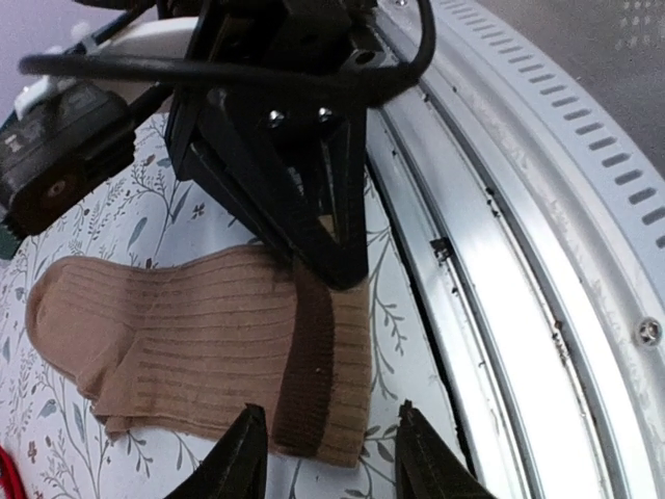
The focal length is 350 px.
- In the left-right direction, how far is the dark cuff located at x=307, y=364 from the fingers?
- Left 8 millimeters.
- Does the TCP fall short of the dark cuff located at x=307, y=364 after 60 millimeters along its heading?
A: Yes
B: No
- B
